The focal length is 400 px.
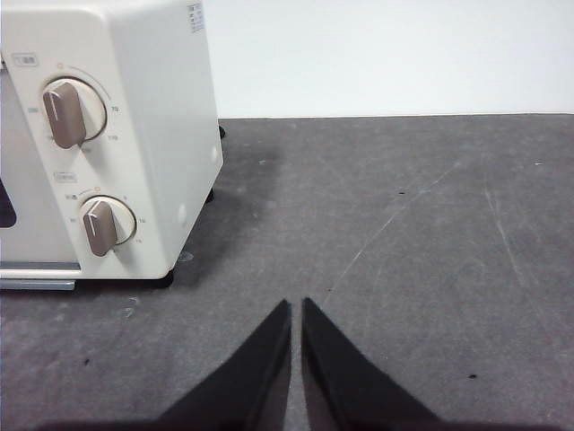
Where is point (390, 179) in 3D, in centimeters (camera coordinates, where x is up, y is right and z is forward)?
(4.3, 11.8, 49.3)

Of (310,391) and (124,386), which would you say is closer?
(310,391)

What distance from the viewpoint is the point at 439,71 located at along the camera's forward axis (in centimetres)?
66.2

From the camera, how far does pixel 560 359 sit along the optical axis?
26.1 centimetres

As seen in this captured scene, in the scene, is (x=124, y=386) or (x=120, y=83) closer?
(x=120, y=83)

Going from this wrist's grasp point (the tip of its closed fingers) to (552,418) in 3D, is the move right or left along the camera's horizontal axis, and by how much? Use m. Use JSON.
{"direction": "right", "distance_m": 0.144}

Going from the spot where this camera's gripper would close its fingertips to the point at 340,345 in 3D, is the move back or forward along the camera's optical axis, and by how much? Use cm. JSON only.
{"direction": "back", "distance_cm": 3.4}

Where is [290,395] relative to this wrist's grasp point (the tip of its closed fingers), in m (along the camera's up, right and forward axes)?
(-0.079, -0.003, 0.121)

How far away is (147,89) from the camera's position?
253 millimetres

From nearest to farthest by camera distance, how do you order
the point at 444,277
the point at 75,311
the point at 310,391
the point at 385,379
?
the point at 385,379, the point at 310,391, the point at 75,311, the point at 444,277

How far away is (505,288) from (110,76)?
0.314 m

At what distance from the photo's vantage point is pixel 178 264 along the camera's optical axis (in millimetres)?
357

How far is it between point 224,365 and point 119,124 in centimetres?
19.4

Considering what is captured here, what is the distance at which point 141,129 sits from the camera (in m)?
0.245

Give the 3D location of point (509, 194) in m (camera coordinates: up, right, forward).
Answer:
(0.022, 0.240, 0.452)

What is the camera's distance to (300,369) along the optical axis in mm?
259

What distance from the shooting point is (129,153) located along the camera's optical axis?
0.245 m

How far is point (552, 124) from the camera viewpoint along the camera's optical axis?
649 millimetres

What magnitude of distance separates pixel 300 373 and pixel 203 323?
0.083 m

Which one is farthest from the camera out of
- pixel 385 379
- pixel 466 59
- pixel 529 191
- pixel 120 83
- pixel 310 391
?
pixel 466 59

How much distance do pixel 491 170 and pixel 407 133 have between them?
0.522ft

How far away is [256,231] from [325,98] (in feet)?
1.229

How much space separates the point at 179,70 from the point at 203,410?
29.2cm

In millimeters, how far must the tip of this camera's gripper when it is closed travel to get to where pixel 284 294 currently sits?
200

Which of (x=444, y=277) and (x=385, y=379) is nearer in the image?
(x=385, y=379)

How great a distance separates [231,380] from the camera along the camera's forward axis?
0.250 feet

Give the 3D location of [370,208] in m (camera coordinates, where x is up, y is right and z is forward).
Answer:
(0.006, 0.082, 0.433)
